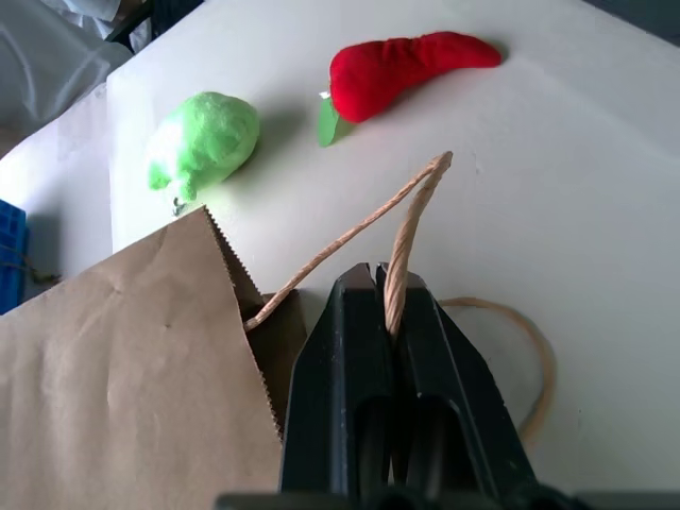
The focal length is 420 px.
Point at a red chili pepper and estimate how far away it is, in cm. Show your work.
Pixel: (372, 71)
Opposite edges: (330, 94), (470, 36)
Size in the image = sqrt((470 - 330)**2 + (94 - 36)**2) = 152 px
Real size ~ 9.2 cm
Depth = focal length * real size / size in the image = 420 * 9.2 / 152 = 25.4 cm
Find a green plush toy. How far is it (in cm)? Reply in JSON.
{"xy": [206, 138], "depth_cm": 27.3}
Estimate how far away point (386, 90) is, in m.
0.26
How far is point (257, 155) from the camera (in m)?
0.32
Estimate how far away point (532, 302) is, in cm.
18.5
